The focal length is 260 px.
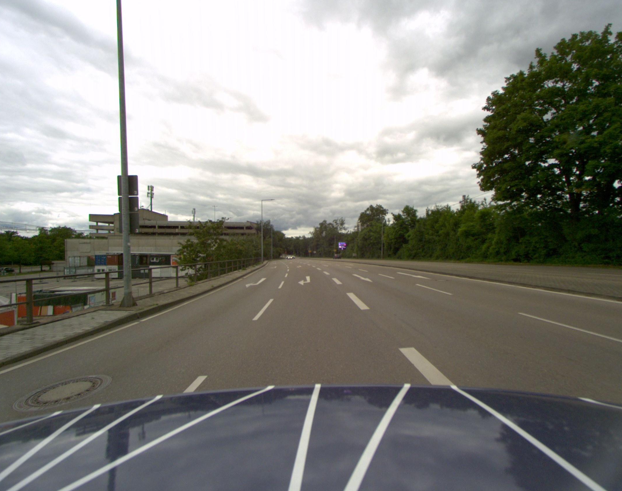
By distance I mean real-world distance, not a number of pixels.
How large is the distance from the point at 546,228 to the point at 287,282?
2162cm

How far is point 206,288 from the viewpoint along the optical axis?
13261mm

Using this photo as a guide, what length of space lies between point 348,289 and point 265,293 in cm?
392

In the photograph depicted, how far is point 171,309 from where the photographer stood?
888 centimetres

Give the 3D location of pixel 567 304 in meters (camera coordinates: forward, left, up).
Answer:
(7.85, -7.91, -1.81)

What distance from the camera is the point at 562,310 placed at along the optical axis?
710 centimetres

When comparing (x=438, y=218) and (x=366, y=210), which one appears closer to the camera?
(x=438, y=218)

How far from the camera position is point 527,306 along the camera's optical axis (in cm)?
774

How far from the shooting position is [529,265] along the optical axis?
22.1m

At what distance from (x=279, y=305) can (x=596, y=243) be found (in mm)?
22977

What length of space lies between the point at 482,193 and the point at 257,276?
20.1 meters

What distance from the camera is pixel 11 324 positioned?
17956 mm

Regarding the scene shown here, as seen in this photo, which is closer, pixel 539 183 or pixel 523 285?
pixel 523 285

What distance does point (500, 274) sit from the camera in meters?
17.0

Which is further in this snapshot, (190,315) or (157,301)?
(157,301)

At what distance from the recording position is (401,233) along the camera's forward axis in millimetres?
45819

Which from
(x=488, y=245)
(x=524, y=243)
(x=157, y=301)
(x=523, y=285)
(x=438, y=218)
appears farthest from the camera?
(x=438, y=218)

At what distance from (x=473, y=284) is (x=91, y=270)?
289ft

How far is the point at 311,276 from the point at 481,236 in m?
20.9

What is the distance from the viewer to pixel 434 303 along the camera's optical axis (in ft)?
28.9

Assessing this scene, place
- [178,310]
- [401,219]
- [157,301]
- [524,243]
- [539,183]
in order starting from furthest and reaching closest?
[401,219] → [524,243] → [539,183] → [157,301] → [178,310]

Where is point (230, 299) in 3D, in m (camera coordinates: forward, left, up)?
(10.54, 3.17, -2.17)

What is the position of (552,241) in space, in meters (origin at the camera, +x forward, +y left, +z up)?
(20.67, -19.41, 0.33)
